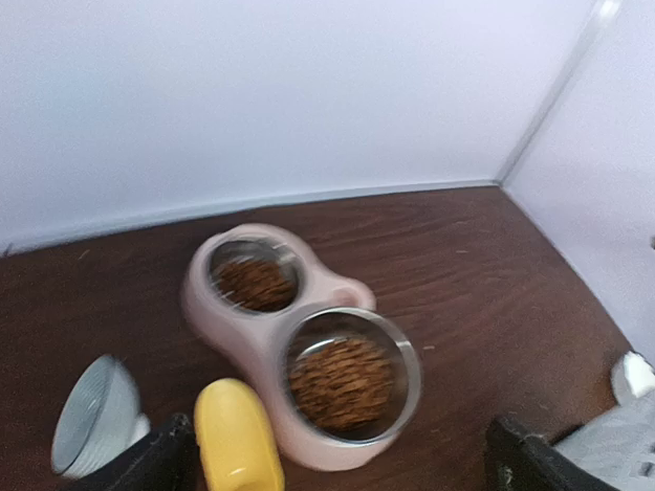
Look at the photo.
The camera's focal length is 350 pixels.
- camera-to-spot at pixel [544, 14] minus camera-to-spot at pixel [38, 184]? Report lengths in centimetres.
- It's 16 cm farther away.
- Give an estimate of the distance between the spot at pixel [544, 14] and the spot at pixel [38, 184]. Report lengths in centimetres.
- Somewhere around 88 cm.
- the spot at pixel [112, 191] further from lens than the spot at pixel [56, 125]
Answer yes or no.
- Yes
- How far away does the spot at pixel [51, 191] sit from the point where this was shot? Report lengths in centimetres.
- It's about 36 cm away.
- 100 cm: is the spot at pixel [493, 103] farther than that from the camera? Answer yes or no.
- No
- I want to know how far the spot at pixel [56, 125] is from the spot at pixel [137, 178]. Report lengths in centimetres.
- Around 14 cm, point to point.
- Let me know the depth of the spot at pixel [137, 178]. Report lengths in centimetres.
- It's about 42 cm away.
